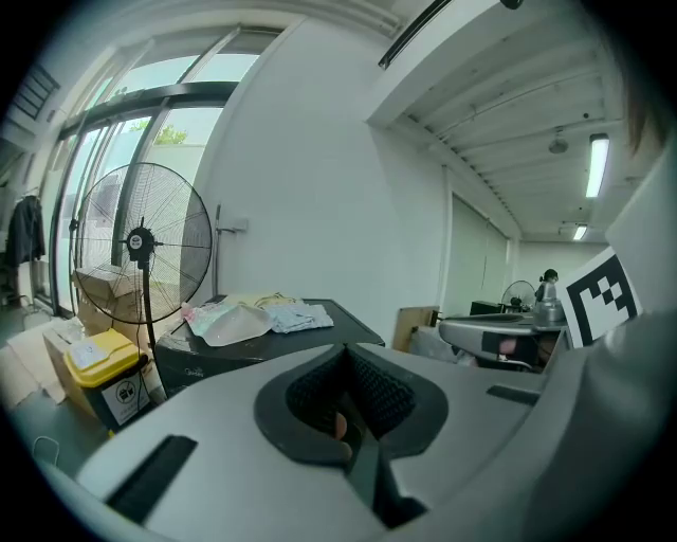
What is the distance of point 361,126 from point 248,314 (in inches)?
62.29

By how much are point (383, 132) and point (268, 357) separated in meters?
1.791

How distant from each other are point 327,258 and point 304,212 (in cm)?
35.1

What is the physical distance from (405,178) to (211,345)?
67.78 inches

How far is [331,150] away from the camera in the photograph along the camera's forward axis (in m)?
1.027

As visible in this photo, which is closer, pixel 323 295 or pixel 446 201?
pixel 323 295

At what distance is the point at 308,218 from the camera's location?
1.019 metres

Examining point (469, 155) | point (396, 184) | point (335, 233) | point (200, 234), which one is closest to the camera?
point (200, 234)

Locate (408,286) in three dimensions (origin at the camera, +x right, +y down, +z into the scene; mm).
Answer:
(640, 168, 1452)

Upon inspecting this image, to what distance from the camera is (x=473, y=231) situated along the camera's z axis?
87.92 inches

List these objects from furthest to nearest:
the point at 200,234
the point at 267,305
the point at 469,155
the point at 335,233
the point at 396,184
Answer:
1. the point at 469,155
2. the point at 396,184
3. the point at 335,233
4. the point at 200,234
5. the point at 267,305

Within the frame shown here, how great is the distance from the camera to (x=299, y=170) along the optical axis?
958mm

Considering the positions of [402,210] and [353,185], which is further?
[402,210]

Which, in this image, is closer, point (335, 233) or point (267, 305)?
point (267, 305)

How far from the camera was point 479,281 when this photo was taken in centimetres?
249.8

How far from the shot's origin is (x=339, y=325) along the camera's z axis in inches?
20.09

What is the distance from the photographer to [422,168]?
1.431 m

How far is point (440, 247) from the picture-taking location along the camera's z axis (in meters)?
1.625

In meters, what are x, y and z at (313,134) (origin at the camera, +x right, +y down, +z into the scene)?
(-0.205, -0.978, 0.958)

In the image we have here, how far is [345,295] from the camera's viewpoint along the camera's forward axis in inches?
46.60

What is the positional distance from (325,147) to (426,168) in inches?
45.67

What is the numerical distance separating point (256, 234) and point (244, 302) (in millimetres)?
525

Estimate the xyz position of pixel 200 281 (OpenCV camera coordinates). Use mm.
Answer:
(-811, 71, 742)
